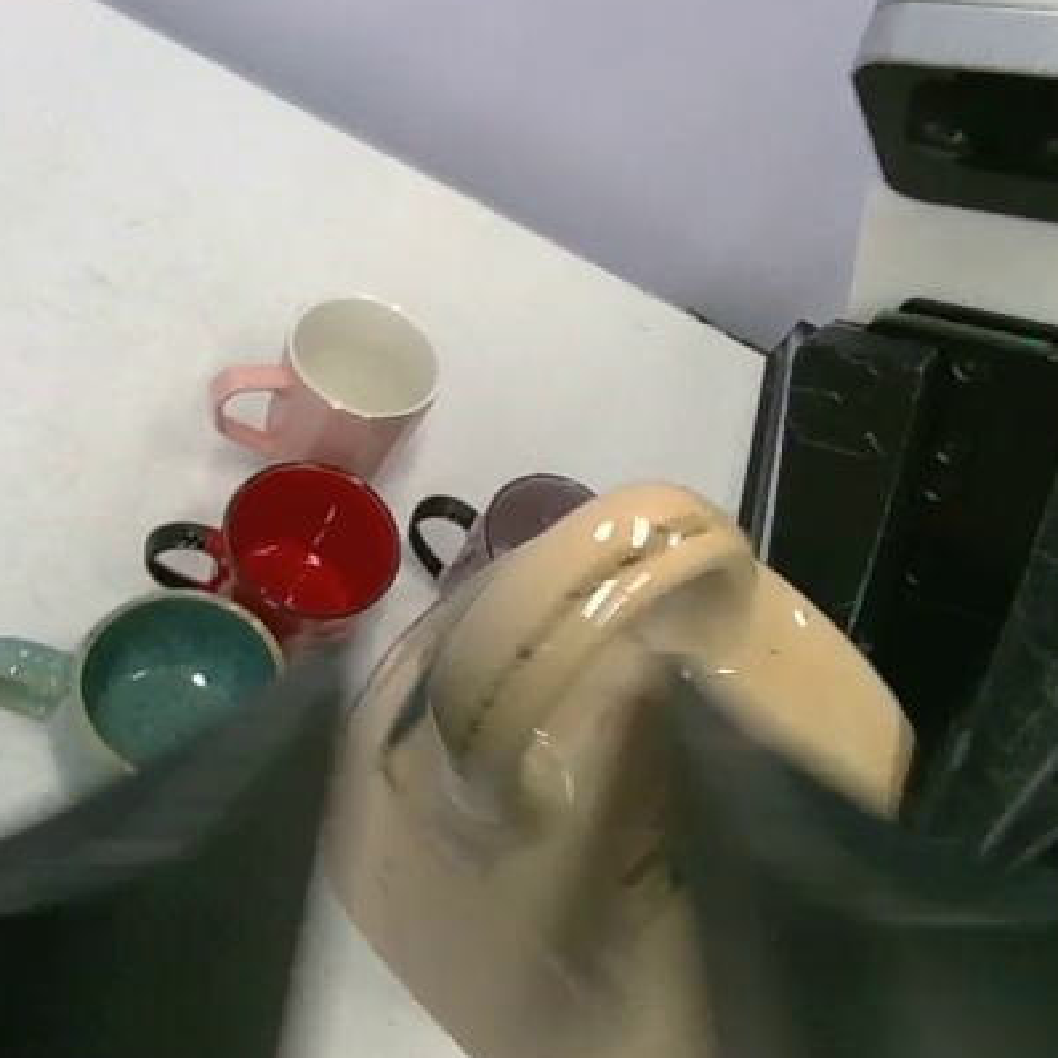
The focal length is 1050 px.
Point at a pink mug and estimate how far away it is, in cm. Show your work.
Position in the image: (352, 389)
Endpoints: (265, 453), (404, 314)
Apparent size = √((404 − 265)² + (453 − 314)²) = 197 px
Real size ≈ 11.1 cm
Distance from the camera = focal length × real size / apparent size = 1050 × 11.1 / 197 = 59.2 cm
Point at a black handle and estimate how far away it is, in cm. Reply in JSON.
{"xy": [439, 503], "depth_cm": 65.7}
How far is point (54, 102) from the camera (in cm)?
69.1
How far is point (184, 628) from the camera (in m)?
0.503
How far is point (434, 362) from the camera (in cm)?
56.7
